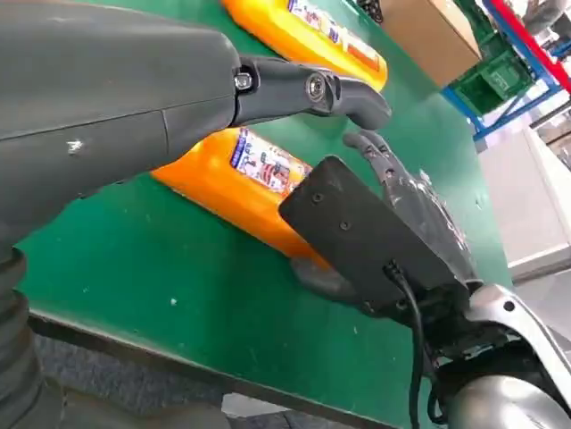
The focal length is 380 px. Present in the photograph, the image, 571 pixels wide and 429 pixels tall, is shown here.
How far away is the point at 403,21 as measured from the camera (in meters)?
0.80

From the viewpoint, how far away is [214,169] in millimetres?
286

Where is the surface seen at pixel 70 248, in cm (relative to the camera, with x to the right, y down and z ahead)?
(-14.0, 2.2, 24.7)

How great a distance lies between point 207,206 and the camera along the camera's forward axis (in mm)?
306

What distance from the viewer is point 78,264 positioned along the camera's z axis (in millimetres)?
246

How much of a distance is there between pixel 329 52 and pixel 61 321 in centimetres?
41.3

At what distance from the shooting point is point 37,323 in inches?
8.94

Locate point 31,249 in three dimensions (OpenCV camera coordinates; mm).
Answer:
(-156, 22, 233)

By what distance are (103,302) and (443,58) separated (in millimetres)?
843

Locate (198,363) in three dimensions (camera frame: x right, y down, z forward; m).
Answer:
(-0.061, 0.104, 0.267)

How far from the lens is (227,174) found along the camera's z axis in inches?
11.38

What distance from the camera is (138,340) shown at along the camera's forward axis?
0.25 metres

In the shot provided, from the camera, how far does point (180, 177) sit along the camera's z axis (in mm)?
287

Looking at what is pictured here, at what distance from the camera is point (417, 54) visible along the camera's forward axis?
83.5 centimetres
